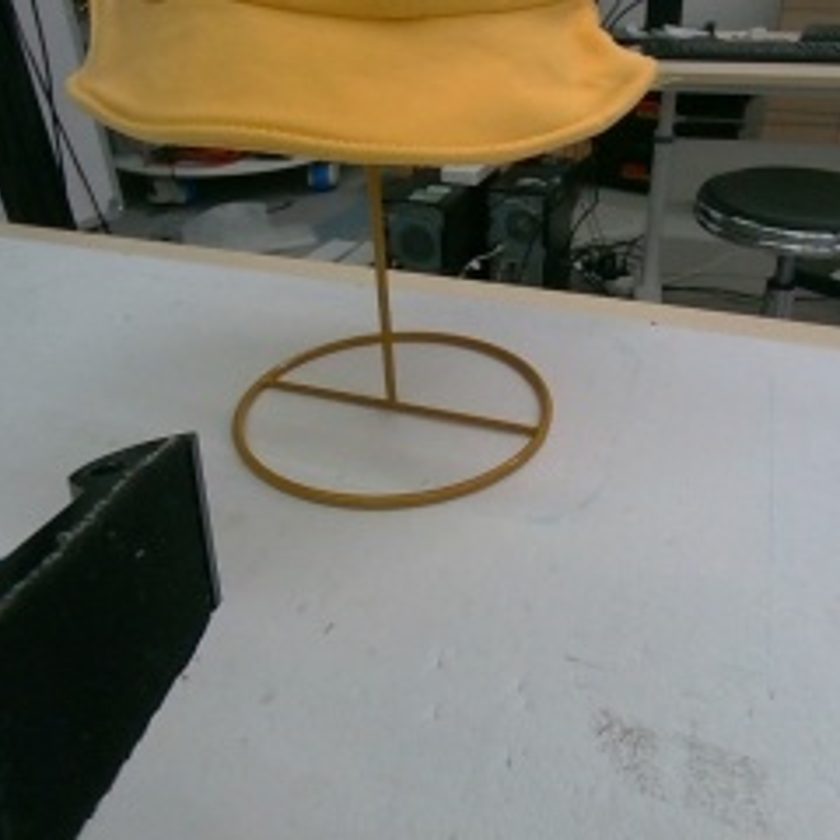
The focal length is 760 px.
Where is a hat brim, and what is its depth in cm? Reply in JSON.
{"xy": [362, 82], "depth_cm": 22.1}
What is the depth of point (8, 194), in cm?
124.5
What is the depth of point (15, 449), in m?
0.360
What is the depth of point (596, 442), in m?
0.362
